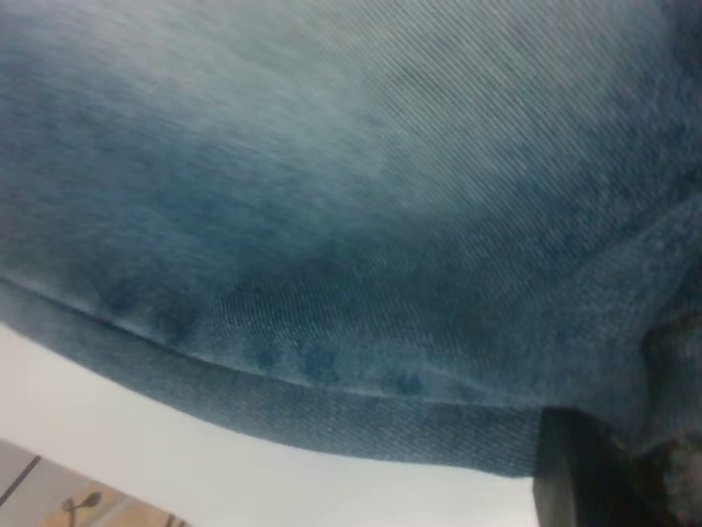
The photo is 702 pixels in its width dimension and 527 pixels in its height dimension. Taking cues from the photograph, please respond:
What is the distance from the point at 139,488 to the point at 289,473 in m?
0.056

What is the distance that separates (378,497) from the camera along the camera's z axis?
0.165 metres

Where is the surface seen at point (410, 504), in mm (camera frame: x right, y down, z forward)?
(16, 57, 162)

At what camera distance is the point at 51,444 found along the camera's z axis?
0.214 metres

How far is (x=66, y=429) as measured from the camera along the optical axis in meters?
0.208

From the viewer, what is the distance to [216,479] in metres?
0.188

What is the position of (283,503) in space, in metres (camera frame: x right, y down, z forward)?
(-0.016, 0.063, 0.180)

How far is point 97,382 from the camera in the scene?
195 mm

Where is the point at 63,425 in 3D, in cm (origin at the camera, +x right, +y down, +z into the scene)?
(-8.7, 4.8, 20.8)

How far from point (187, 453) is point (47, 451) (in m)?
0.058

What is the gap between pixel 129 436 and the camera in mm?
197

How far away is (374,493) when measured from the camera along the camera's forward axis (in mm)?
165

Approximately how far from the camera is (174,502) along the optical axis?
0.199 metres

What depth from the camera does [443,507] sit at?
6.21 inches
